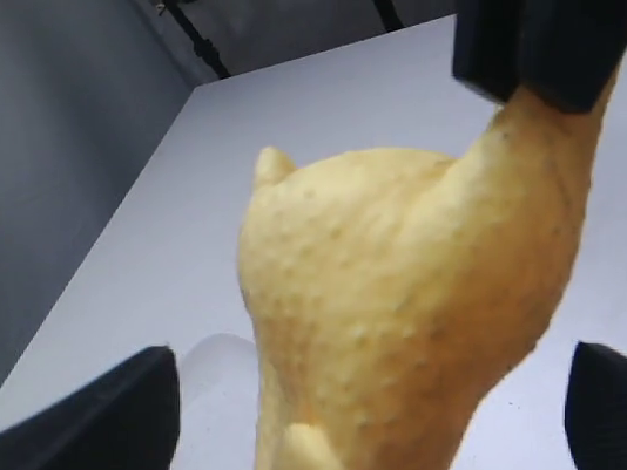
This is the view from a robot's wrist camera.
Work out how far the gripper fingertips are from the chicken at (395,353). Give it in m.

About 0.036 meters.

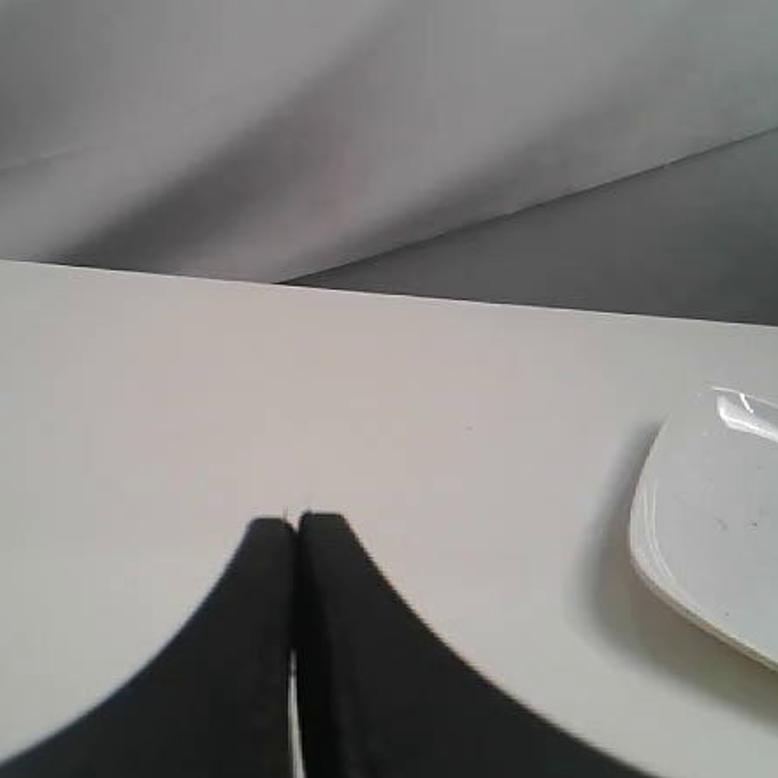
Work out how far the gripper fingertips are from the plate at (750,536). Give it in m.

About 0.412 meters.

